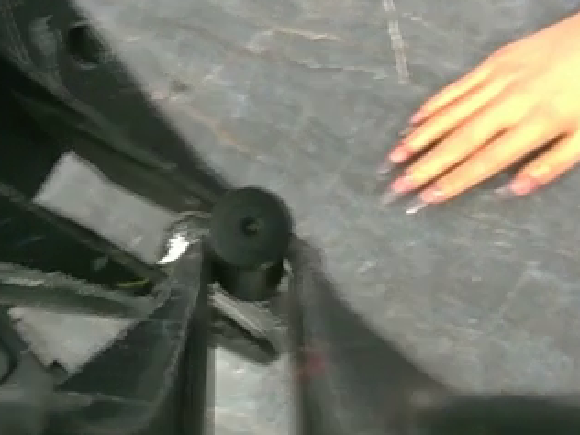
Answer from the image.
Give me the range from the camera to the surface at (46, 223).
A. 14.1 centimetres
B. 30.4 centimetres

A

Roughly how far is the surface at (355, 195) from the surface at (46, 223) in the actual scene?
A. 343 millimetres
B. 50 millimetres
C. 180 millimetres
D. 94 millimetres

A

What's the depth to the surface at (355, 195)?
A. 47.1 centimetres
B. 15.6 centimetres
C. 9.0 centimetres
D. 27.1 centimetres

A

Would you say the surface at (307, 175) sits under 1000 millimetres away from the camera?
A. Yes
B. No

A

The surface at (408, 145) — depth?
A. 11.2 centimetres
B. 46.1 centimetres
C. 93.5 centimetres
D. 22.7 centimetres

B

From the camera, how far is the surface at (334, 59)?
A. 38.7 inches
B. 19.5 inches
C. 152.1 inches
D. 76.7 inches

B

